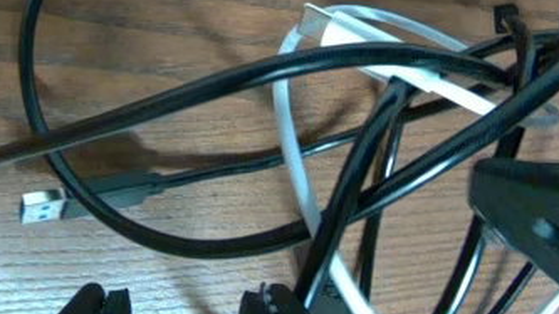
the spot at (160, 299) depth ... 189 mm
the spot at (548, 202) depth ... 108 mm
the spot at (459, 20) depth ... 227 mm
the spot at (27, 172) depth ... 168 mm
